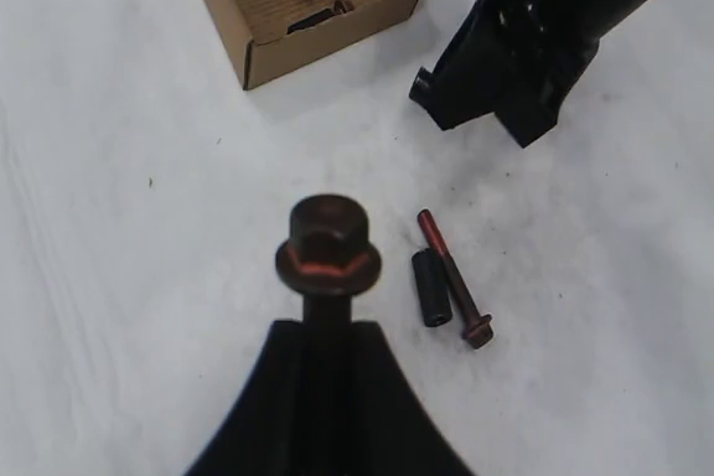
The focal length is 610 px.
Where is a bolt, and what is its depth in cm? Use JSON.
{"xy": [479, 331], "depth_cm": 33.4}
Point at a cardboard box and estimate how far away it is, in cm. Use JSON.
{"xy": [258, 11], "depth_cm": 40.2}
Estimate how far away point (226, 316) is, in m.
0.334
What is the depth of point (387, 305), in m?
0.352
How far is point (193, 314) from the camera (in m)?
0.331
